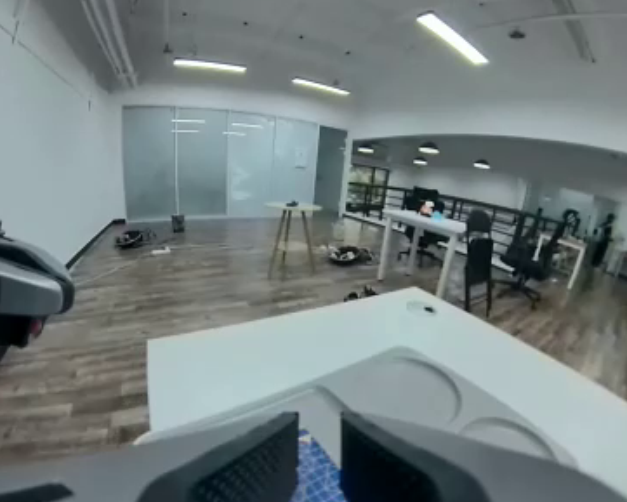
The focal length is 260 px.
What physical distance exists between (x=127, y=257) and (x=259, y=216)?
3179 millimetres

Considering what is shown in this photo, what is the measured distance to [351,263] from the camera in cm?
315.8

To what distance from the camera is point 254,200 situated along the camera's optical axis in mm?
5625

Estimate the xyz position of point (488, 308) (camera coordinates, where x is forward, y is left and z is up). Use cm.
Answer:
(203.9, -157.4, -47.7)

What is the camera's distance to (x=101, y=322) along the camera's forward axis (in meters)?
1.554

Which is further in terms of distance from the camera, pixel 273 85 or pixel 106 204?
pixel 273 85

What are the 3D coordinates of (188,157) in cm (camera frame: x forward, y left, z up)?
(491.7, 247.3, 191.2)

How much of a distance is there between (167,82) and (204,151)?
5.165ft

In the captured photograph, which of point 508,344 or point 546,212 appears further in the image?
point 546,212

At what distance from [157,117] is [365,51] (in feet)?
13.409

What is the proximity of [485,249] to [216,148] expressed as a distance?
5.065 metres

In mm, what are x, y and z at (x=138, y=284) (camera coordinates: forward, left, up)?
(2218, 1665, -272)

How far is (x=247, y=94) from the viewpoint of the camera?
5072 mm

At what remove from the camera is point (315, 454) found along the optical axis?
0.125 meters

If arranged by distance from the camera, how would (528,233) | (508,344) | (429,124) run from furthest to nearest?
1. (429,124)
2. (528,233)
3. (508,344)

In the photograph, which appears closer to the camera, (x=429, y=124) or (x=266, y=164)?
(x=429, y=124)

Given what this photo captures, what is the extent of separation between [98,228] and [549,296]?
6.590 m

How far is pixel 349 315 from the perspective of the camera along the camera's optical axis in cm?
47.1

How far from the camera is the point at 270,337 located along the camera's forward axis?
15.09 inches

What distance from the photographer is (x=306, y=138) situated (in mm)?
5804

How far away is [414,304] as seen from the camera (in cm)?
52.6

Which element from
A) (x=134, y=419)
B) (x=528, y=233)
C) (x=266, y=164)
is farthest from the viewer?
(x=266, y=164)

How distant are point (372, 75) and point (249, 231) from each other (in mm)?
4347
